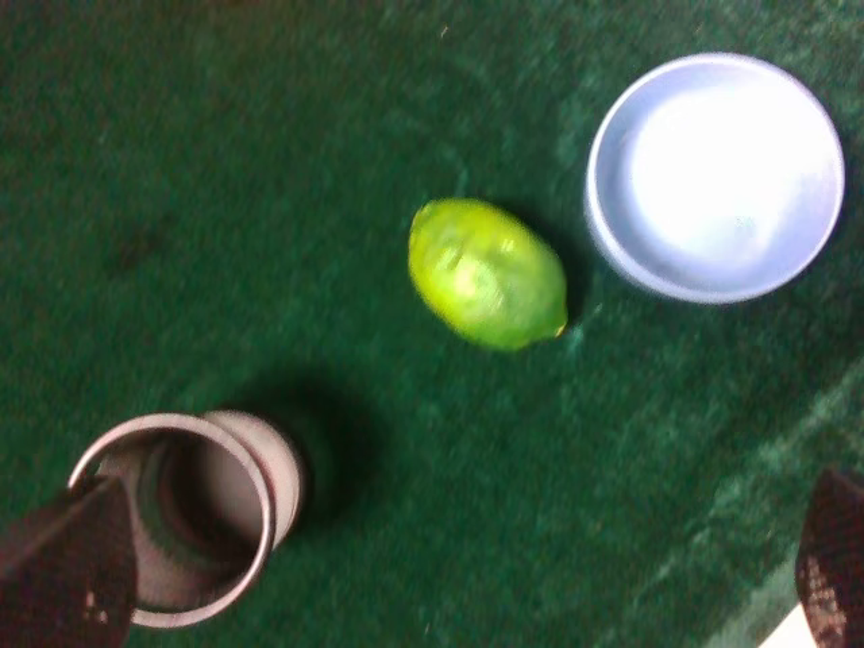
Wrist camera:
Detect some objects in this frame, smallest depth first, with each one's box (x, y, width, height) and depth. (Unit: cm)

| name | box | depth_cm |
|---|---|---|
| green lime | [408, 198, 159, 152] | 36.9 |
| white bowl | [585, 54, 259, 250] | 42.2 |

